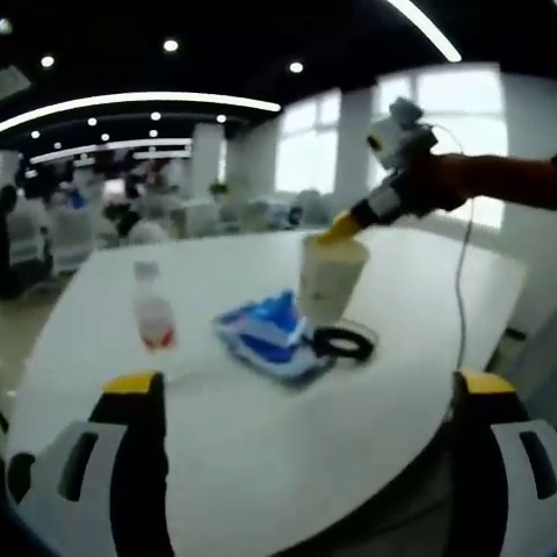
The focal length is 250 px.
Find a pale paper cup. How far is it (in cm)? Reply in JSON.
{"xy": [333, 266], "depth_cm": 22.6}
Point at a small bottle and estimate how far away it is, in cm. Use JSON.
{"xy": [152, 310], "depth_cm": 25.0}
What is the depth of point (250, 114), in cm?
472.7
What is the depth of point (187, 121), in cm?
448.3
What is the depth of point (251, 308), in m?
0.472
